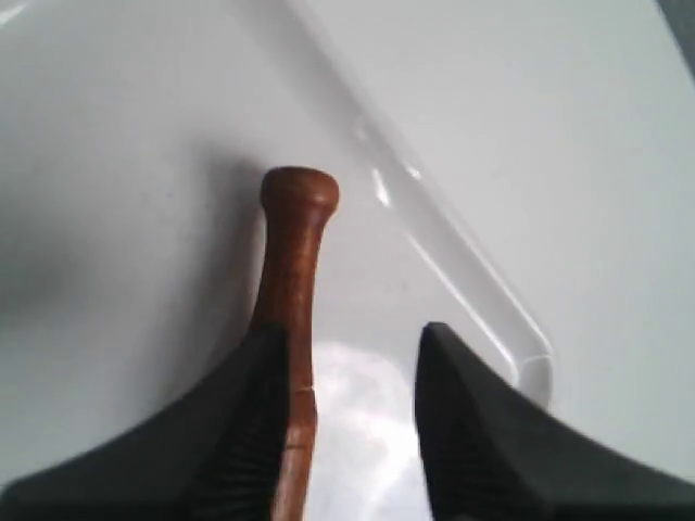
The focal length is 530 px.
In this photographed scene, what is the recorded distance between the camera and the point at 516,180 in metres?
0.26

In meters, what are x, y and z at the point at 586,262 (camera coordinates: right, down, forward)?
(0.126, 0.012, 0.284)

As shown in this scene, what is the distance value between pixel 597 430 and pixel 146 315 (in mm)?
233

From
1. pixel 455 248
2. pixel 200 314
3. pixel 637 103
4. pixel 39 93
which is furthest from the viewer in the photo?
pixel 637 103

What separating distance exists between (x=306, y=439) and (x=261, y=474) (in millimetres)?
70

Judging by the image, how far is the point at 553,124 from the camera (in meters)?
0.28

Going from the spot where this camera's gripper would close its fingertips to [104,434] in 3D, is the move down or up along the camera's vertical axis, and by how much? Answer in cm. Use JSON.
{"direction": "down", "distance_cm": 2.0}

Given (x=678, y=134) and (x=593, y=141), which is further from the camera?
(x=678, y=134)

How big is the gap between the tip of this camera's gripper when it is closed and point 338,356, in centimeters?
7.5

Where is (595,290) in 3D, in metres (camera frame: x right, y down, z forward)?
(0.132, 0.027, 0.286)

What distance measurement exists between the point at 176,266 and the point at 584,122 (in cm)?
23.3

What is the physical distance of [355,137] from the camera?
8.03 inches

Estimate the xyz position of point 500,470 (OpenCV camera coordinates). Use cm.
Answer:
(1.8, 2.7, 6.3)

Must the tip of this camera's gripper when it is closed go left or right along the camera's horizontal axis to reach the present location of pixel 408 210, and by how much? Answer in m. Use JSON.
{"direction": "right", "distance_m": 0.024}

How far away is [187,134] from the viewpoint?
0.553 feet

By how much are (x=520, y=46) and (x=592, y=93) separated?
0.06 meters

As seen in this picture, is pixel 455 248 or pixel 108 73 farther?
pixel 455 248

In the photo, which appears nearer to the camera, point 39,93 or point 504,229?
point 39,93

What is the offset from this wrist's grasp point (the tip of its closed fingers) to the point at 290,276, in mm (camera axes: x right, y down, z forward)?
(-17, -24, 27)

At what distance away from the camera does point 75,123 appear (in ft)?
0.49

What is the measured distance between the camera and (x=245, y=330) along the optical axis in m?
0.17

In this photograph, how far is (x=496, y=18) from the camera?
10.13 inches

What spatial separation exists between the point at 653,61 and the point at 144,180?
0.33 meters

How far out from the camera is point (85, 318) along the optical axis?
0.490 feet

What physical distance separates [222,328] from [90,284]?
4.1 centimetres

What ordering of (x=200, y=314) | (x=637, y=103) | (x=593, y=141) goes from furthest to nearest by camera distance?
(x=637, y=103) → (x=593, y=141) → (x=200, y=314)

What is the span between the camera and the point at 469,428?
7.6 centimetres
